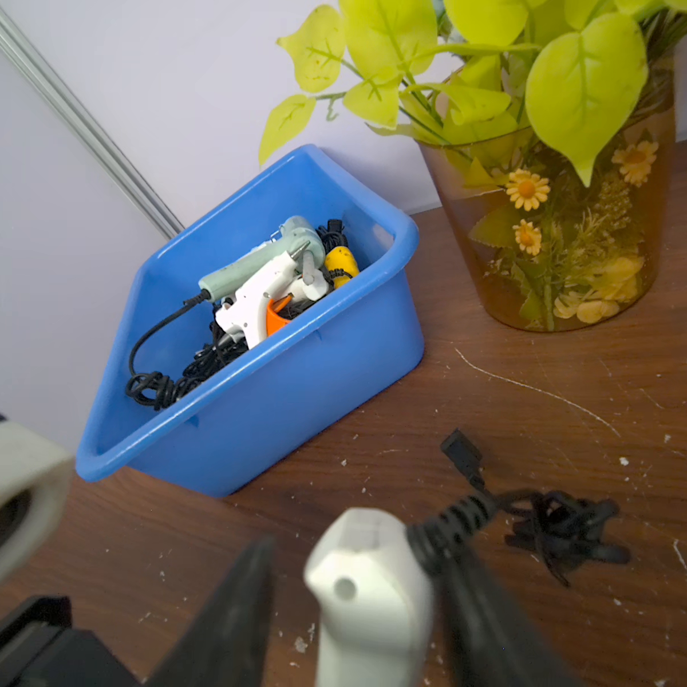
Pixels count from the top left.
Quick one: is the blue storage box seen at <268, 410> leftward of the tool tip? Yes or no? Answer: yes
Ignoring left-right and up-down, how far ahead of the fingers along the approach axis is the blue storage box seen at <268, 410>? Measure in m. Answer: The approach depth from the fingertips to the blue storage box seen at <268, 410> is about 0.203 metres.
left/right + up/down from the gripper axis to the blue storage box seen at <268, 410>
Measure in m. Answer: The sideways and vertical offset from the gripper's axis to the blue storage box seen at <268, 410> is 0.068 metres to the left and 0.101 metres down.
